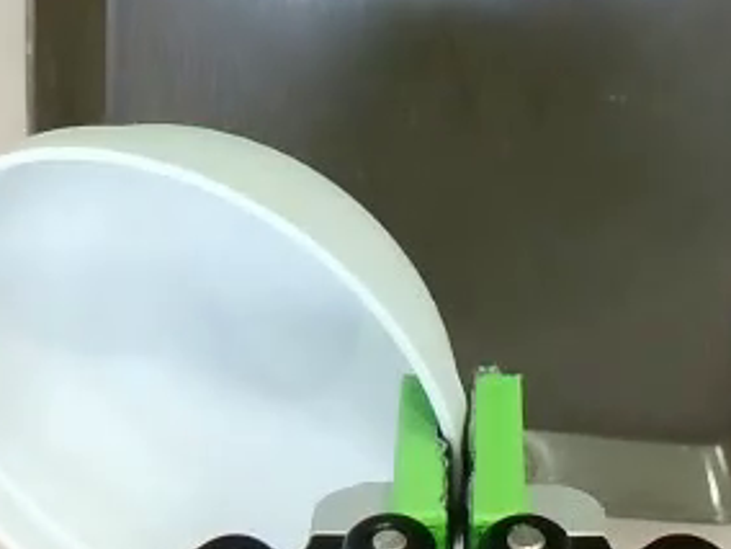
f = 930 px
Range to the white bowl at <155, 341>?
0.183 meters
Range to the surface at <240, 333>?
0.179 meters
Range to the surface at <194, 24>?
0.304 meters
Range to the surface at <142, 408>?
0.190 meters
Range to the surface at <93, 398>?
0.188 meters
